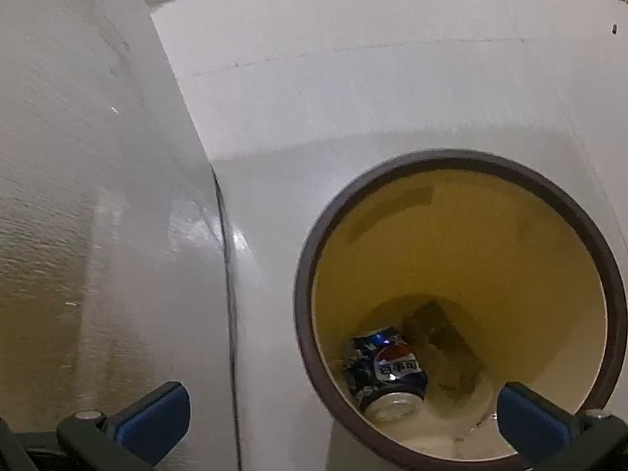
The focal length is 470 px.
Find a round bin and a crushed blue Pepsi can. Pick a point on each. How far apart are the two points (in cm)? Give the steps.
Round bin: at (460, 249), depth ≈ 46.0 cm
Crushed blue Pepsi can: at (387, 382), depth ≈ 49.8 cm
Offset across the image ≈ 15.9 cm
Depth offset = 49.8 − 46.0 = 3.8 cm
Distance = √(offset across the image² + depth offset²) = √(15.9² + 3.8²) = 16.3 cm
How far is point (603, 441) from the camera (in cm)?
8.0
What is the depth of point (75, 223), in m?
0.20
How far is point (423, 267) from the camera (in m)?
0.49
